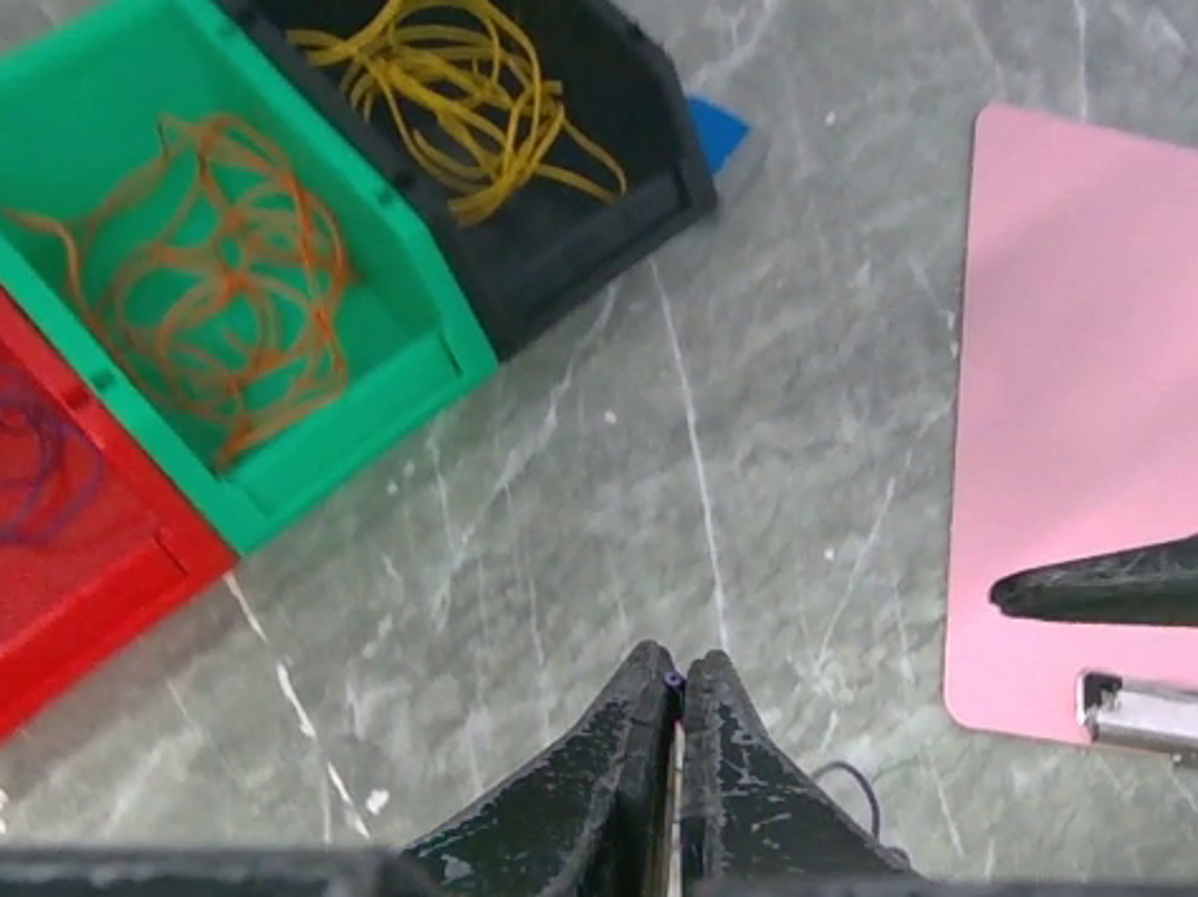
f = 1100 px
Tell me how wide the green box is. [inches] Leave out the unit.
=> 4.7
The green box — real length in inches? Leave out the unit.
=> 7.3
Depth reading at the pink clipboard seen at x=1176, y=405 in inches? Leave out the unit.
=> 20.1
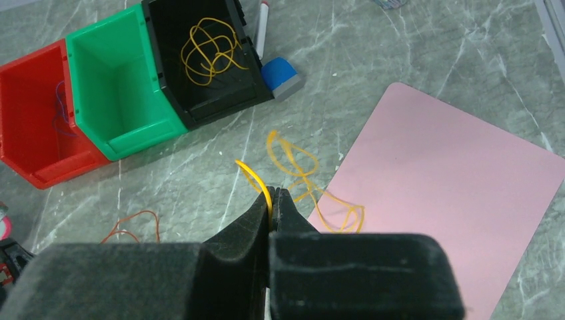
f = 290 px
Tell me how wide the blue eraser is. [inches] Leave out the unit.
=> 1.7
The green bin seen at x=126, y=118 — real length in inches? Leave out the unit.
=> 7.3
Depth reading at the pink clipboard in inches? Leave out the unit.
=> 13.4
